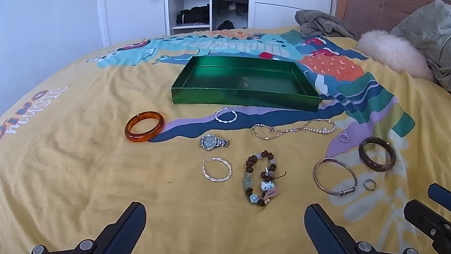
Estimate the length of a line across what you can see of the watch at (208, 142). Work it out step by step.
Physical size ≈ 3.5 cm
Endpoints: (200, 144), (222, 139)
Size in pixels = √((222 - 200)² + (144 - 139)²) = 23 px
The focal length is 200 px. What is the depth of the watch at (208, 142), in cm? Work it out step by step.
Distance from the camera = focal length · physical size / size in pixels = 200 · 3.5 / 23 = 30.4 cm
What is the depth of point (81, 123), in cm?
33.3
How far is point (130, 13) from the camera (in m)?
1.765
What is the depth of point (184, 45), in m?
0.756
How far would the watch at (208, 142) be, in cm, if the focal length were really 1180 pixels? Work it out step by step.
Distance from the camera = focal length · physical size / size in pixels = 1180 · 3.5 / 23 = 179.6 cm
